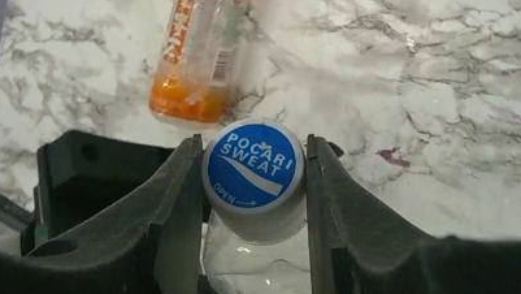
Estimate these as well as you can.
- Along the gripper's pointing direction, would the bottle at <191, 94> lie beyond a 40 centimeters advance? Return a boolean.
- false
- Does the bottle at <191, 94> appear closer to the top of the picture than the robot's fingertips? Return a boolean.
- True.
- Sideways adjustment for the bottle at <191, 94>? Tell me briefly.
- 6.8 centimeters to the left, more or less.
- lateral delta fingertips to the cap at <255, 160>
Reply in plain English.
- 0.1 centimeters to the left to line up with the cap at <255, 160>.
